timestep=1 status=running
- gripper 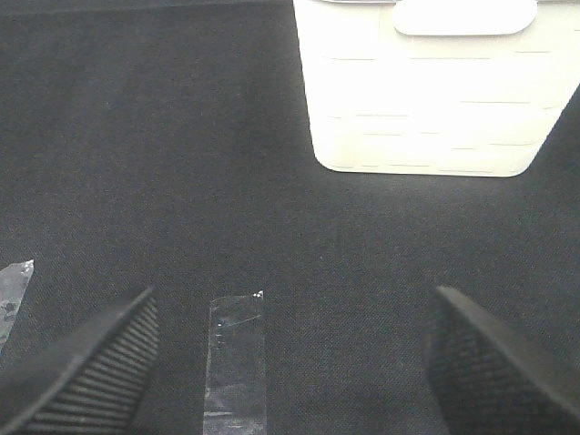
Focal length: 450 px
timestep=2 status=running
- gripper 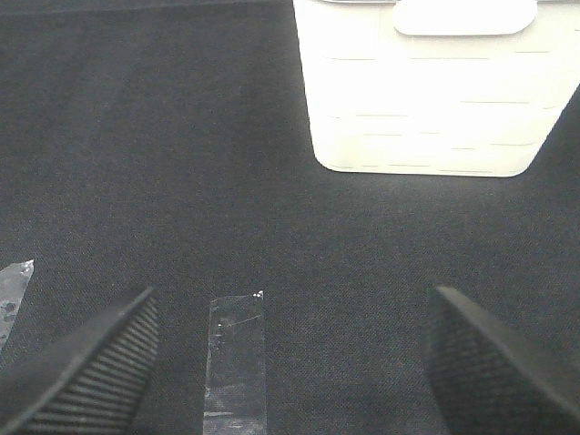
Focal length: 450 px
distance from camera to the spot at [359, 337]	0.36 meters
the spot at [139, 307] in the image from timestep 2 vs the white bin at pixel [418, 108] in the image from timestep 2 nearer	the spot at [139, 307] in the image from timestep 2
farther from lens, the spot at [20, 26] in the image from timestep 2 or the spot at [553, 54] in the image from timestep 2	the spot at [20, 26] in the image from timestep 2
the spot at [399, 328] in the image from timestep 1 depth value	0.36 meters
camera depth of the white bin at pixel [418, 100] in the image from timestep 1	0.37 meters
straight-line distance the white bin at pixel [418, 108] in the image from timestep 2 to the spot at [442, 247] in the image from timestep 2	0.12 meters
